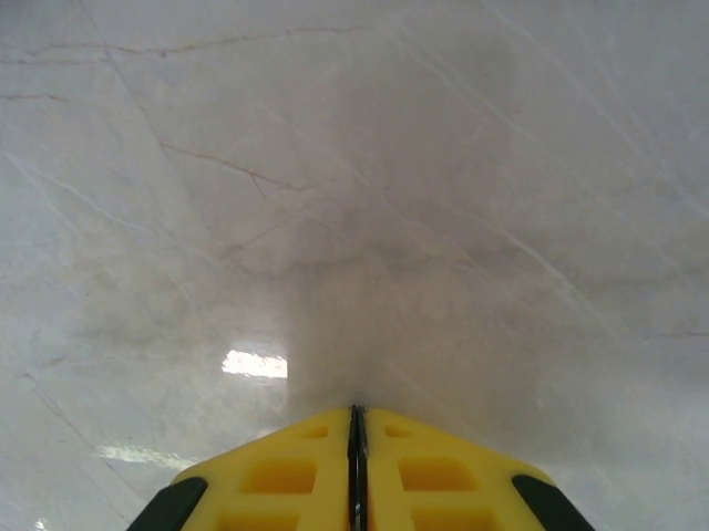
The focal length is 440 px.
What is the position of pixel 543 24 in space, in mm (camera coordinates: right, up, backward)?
(29, 36, -64)

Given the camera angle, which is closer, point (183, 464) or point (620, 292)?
point (620, 292)

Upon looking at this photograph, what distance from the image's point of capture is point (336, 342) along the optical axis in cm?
8.7

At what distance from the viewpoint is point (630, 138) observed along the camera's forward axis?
68 mm

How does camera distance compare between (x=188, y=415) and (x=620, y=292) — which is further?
(x=188, y=415)

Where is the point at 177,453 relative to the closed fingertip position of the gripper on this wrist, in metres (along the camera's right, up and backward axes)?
(-0.043, -0.010, -0.011)

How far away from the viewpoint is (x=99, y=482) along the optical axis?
0.364 feet

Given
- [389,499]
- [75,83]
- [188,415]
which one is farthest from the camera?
[188,415]

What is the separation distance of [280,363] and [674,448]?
8.0 cm

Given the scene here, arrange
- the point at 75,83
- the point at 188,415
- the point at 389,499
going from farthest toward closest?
1. the point at 188,415
2. the point at 75,83
3. the point at 389,499

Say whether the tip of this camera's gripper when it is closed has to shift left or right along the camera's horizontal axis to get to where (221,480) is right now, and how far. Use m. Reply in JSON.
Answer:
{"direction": "left", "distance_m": 0.020}

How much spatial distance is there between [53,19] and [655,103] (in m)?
0.099

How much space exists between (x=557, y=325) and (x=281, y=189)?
56 mm

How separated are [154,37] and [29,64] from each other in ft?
0.082

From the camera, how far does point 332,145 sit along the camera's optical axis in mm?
75

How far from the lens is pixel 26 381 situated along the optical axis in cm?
10.3

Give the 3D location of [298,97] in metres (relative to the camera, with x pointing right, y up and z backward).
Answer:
(-0.009, 0.028, -0.073)

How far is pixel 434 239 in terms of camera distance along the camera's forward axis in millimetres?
78

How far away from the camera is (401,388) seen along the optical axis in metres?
0.089

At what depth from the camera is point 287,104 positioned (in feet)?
0.241

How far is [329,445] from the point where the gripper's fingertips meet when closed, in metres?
0.022

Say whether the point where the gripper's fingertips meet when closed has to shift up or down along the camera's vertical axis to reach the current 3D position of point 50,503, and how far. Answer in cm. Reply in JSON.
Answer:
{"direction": "down", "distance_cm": 2.9}

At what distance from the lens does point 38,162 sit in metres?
0.083

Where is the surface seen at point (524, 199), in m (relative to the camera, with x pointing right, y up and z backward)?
(0.030, 0.011, -0.073)

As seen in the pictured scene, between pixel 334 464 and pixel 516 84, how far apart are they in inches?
2.57

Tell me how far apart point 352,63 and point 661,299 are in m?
0.067
